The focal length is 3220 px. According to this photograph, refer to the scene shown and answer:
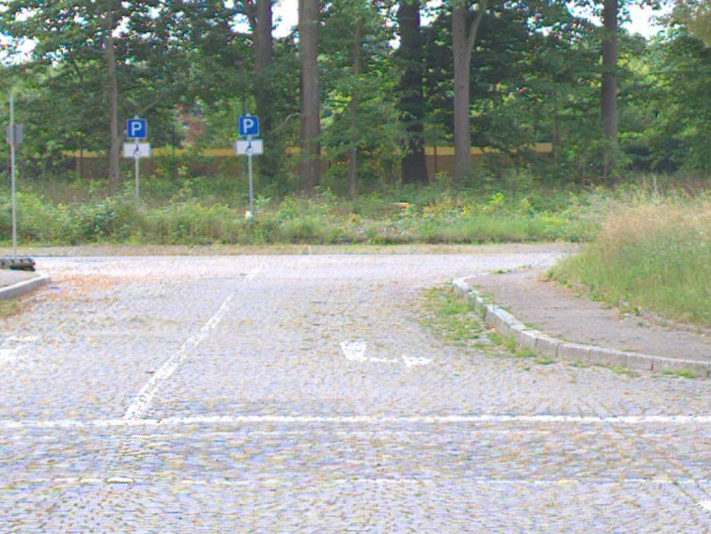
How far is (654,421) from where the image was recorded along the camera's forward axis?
19.6 meters

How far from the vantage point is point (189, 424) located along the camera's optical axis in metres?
19.4

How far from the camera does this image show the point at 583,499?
1469 centimetres

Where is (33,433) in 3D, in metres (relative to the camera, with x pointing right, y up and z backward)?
(-1.86, -0.95, -18.62)

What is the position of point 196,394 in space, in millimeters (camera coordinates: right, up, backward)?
(-1075, -856, -21871)

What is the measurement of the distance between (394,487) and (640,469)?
1.70 m

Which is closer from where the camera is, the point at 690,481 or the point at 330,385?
the point at 690,481

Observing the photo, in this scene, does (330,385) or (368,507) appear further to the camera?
(330,385)

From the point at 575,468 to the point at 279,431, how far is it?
2.64 meters

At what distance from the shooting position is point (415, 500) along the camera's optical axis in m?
14.5

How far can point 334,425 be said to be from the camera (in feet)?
62.4

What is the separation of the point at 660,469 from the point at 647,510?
2154 millimetres

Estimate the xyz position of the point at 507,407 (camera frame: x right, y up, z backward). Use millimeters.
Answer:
(978, -901, -20742)

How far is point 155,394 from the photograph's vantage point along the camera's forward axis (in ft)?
72.0

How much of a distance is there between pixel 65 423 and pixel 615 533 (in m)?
6.90

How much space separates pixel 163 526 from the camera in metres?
13.5

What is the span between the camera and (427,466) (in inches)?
651

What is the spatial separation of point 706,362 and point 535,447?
26.5 feet

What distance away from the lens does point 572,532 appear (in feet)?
43.9

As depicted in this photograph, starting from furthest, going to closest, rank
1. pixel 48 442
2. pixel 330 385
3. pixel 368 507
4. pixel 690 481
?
1. pixel 330 385
2. pixel 48 442
3. pixel 690 481
4. pixel 368 507

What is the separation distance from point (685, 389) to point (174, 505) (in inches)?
352

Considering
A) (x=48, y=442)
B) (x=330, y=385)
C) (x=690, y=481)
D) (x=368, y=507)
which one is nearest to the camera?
(x=368, y=507)
